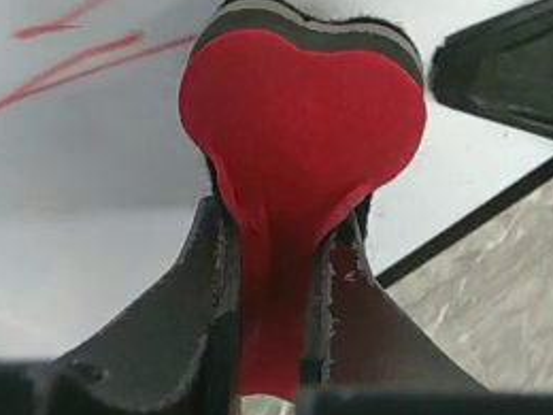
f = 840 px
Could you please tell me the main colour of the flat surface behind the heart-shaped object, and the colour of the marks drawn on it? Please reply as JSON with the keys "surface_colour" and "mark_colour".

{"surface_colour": "white", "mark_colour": "red"}

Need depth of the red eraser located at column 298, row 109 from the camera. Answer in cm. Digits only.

12.3

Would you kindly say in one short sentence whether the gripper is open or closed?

The gripper is closed on a red object.

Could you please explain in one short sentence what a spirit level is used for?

A spirit level is used to check whether a surface is perfectly horizontal or vertical.

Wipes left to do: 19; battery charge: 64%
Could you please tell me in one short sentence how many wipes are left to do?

There are 19 wipes left to do.

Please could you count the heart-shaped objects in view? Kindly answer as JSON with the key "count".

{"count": 1}

